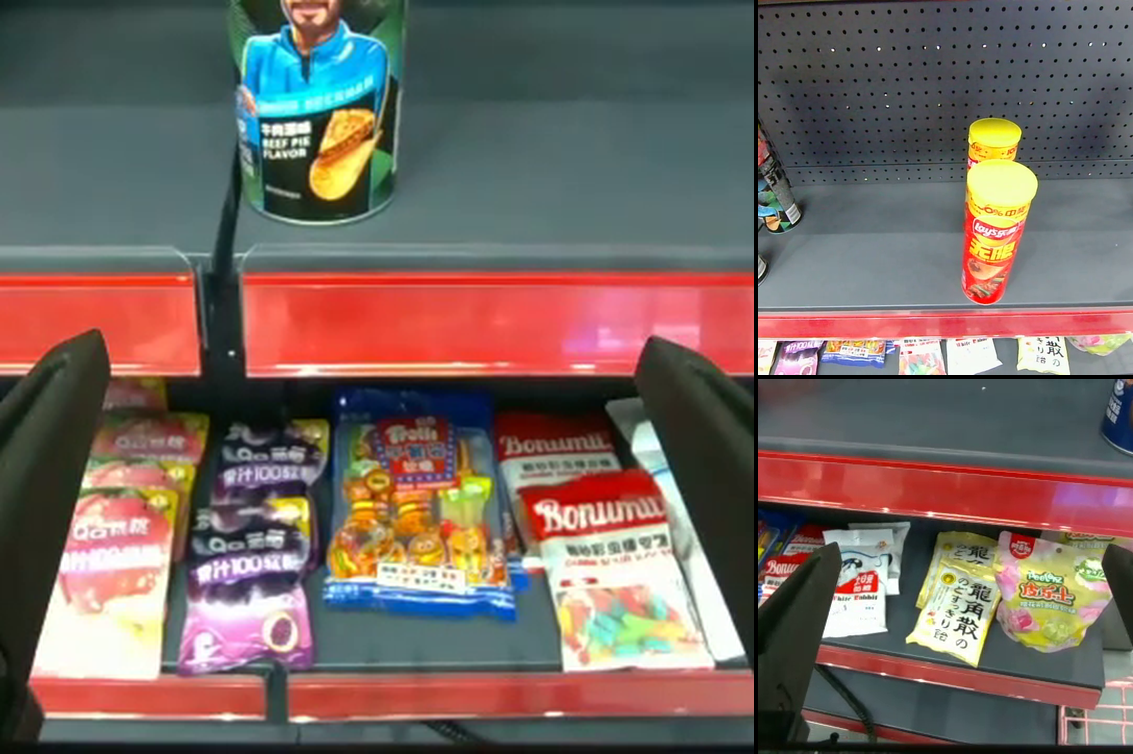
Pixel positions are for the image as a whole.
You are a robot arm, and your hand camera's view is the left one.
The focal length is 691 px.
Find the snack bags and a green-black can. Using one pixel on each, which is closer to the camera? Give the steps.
Snack bags: pixel (421, 503), depth ≈ 63.6 cm
Green-black can: pixel (317, 105), depth ≈ 24.6 cm
Compare the depths: 24.6 < 63.6
Closer: green-black can
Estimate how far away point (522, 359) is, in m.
0.269
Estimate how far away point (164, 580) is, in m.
0.600
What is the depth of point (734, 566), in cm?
10.0
